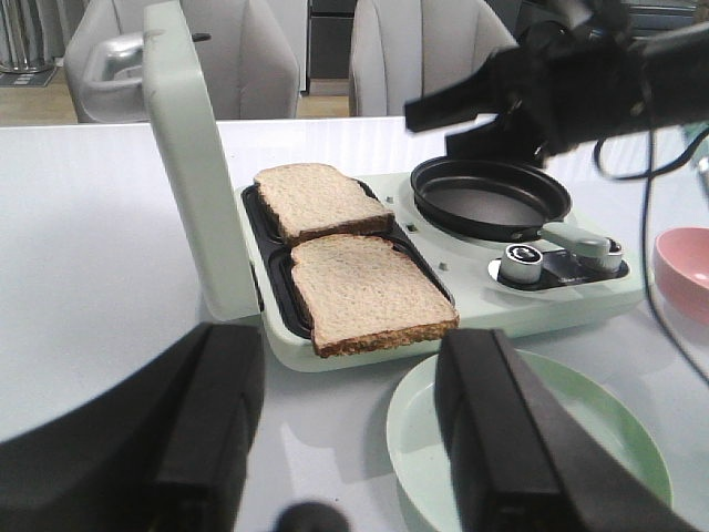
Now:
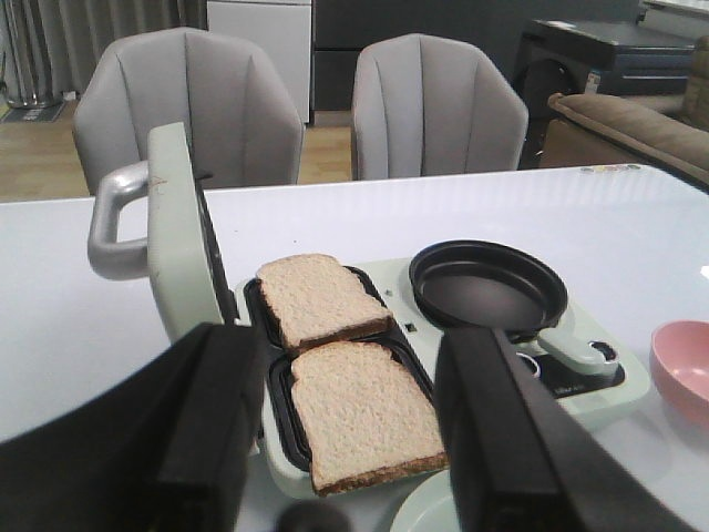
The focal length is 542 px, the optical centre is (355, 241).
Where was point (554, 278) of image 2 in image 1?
[558, 188]
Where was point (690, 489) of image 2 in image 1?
[692, 379]
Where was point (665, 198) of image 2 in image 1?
[666, 137]
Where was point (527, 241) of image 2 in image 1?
hidden
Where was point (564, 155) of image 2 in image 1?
hidden
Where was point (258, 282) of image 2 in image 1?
[256, 185]
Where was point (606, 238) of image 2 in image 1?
[607, 169]
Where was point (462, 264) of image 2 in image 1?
[463, 177]
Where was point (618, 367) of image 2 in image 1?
[622, 262]
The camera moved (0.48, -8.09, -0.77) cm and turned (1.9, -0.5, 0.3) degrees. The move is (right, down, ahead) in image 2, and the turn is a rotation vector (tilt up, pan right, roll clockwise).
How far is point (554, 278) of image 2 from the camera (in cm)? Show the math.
Same point in image 1: (558, 188)
Lens distortion: small
Without the rotation = (558, 188) rotated by (-1.9, 0.5, -0.3) degrees = (563, 205)
Parallax in y = 205 - 278 = -73 px
Pixels from centre = 205 - 241 = -36 px
Depth = (focal length · move down - pixels from centre · move ahead) / parallax = (542 · (-8.09) - (-36) · (-0.77)) / (-73) = (-4384.78 - 27.72) / (-73) = -4412.5 / (-73) = 60.4 cm
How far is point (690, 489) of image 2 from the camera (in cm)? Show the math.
Same point in image 1: (692, 379)
Lens distortion: small
Without the rotation = (692, 379) rotated by (-1.9, 0.5, -0.3) degrees = (702, 397)
Parallax in y = 397 - 489 = -92 px
Pixels from centre = 397 - 241 = 156 px
Depth = (focal length · move down - pixels from centre · move ahead) / parallax = (542 · (-8.09) - 156 · (-0.77)) / (-92) = (-4384.78 - (-120.12)) / (-92) = -4264.66 / (-92) = 46.4 cm
